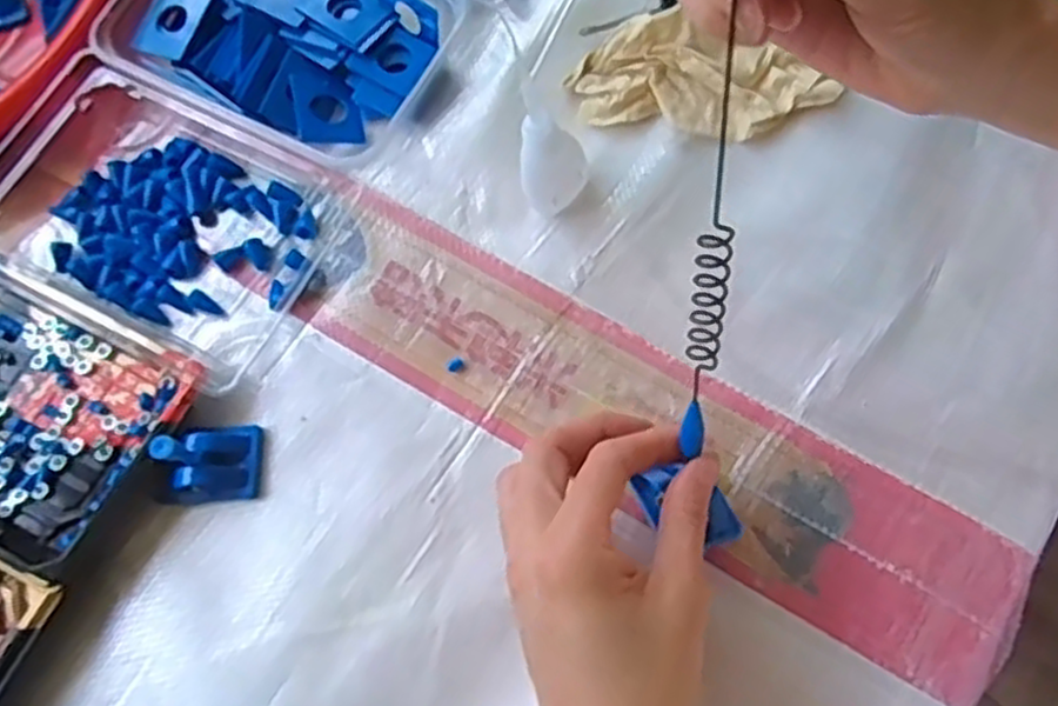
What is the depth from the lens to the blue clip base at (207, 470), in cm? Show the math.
Edges: (148, 454), (265, 443)
Physical span across the line of sight: about 5.1 cm
Span in pixels = sqrt((265 - 148)^2 + (454 - 443)^2) = 118 px
Focal length: about 860 px
Depth = focal length * physical span / span in pixels = 860 * 5.1 / 118 = 37.2 cm
